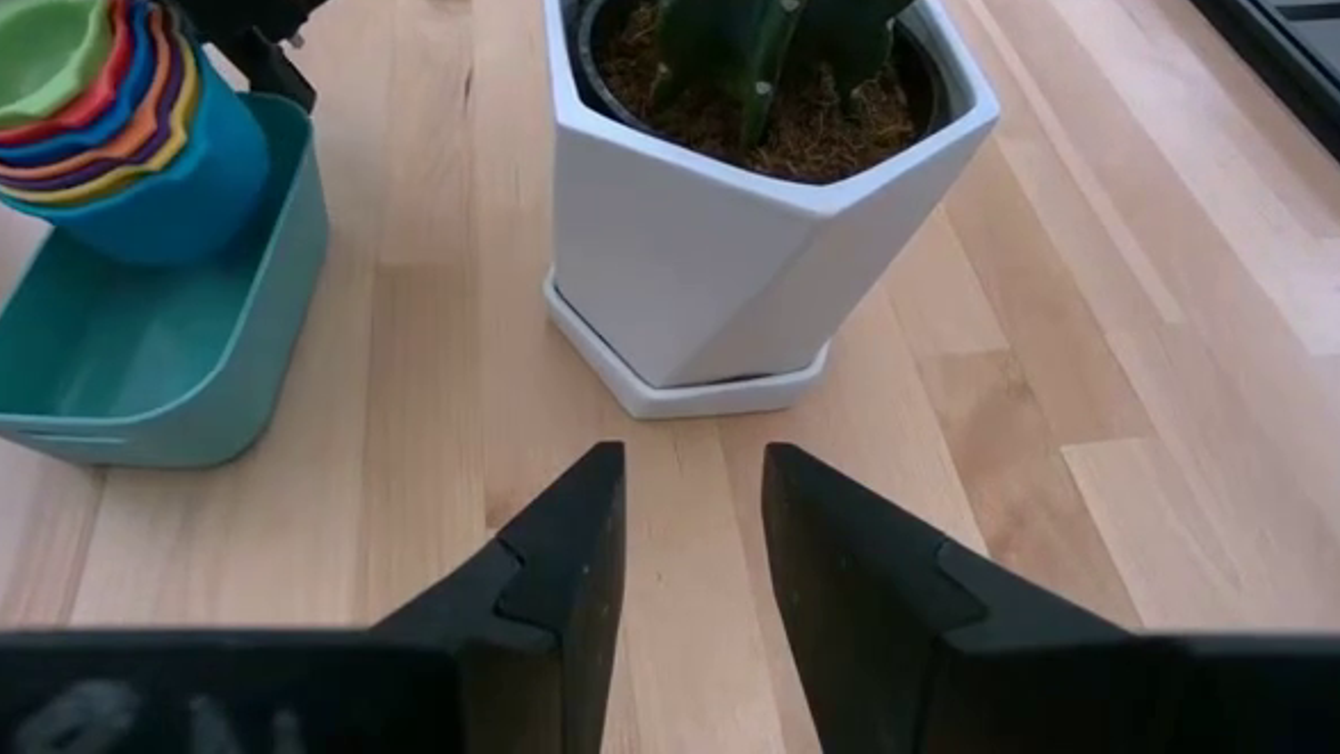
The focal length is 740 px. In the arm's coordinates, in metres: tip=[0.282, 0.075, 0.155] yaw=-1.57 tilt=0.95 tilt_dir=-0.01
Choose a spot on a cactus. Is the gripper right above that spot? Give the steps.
Cactus: at (780, 1)
Where the gripper would land: (657, 674)
Error right in the picture ~ 0.024 m
Error up in the picture ~ 0.122 m
Picture right, in the arm's axes = (cos(yaw), sin(yaw)) = (cos(-1.57), sin(-1.57)) = (0.001, -1.000)
Picture up, in the arm's axes = (-sin(yaw), cos(yaw)) = (1.000, 0.001)
Move = error right * picture right + error up * picture up = 0.024 * (0.001, -1.000) + 0.122 * (1.000, 0.001) = (0.122, -0.024) m
Target = tip + move = (0.282, 0.075) + (0.122, -0.024) = (0.404, 0.051) m
Distance to move = sqrt(0.122**2 + (-0.024)**2) = 0.124 m
Lined up (within 0.02 m)? 0.124 >= 0.02, so no
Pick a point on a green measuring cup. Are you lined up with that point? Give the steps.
Green measuring cup: at (26, 39)
Where the gripper would land: (657, 674)
Error right in the picture ~ -0.213 m
Error up in the picture ~ 0.170 m
Picture right, in the arm's axes = (cos(yaw), sin(yaw)) = (cos(-1.57), sin(-1.57)) = (0.001, -1.000)
Picture up, in the arm's axes = (-sin(yaw), cos(yaw)) = (1.000, 0.001)
Move = error right * picture right + error up * picture up = -0.213 * (0.001, -1.000) + 0.170 * (1.000, 0.001) = (0.170, 0.213) m
Target = tip + move = (0.282, 0.075) + (0.170, 0.213) = (0.452, 0.288) m
Distance to move = sqrt(0.170**2 + 0.213**2) = 0.273 m
Lined up (within 0.02 m)? 0.273 >= 0.02, so no
